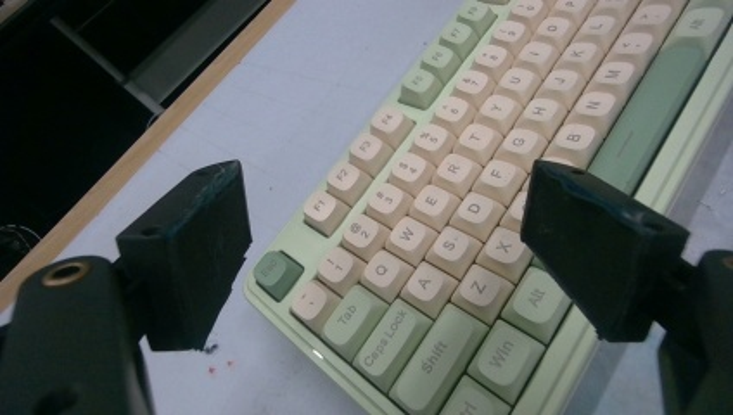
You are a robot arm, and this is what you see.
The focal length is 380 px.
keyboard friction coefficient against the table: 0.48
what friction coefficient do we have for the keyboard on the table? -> The friction coefficient is 0.48.
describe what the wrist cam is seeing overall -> A green and cream keyboard sits at an angle on a pale, slightly marked work surface. Two dark gripper fingers come in from the left and right edges, and a wooden-looking table edge with a dark area beyond it shows at the upper left.
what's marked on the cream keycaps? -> letters, numbers and symbols
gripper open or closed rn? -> The gripper is open.
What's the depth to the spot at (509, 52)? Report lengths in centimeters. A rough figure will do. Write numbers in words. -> Nineteen centimetres
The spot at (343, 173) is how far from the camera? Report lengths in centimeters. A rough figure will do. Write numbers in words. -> Nineteen centimetres
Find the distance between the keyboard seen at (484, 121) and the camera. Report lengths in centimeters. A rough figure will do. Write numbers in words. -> Eighteen centimetres
